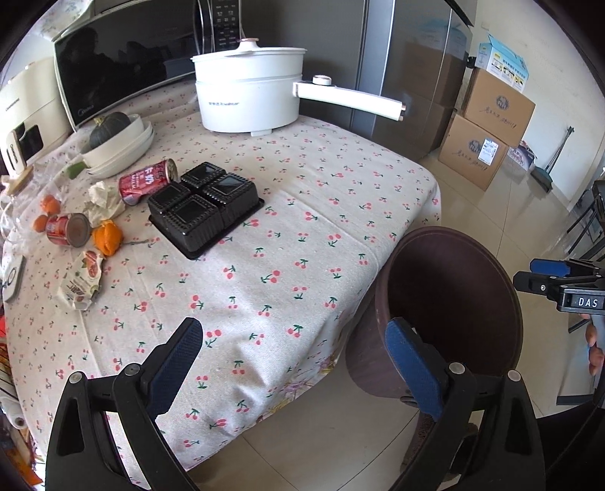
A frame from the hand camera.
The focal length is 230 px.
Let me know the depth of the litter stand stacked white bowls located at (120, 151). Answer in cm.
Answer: 31.4 centimetres
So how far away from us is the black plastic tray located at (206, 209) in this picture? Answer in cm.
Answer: 22.7 centimetres
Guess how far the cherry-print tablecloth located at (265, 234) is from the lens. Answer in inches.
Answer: 9.9 inches
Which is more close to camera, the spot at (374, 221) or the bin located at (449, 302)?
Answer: the spot at (374, 221)
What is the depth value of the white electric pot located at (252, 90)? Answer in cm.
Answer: 33.8 centimetres
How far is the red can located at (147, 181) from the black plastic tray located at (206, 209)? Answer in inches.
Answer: 5.1 inches
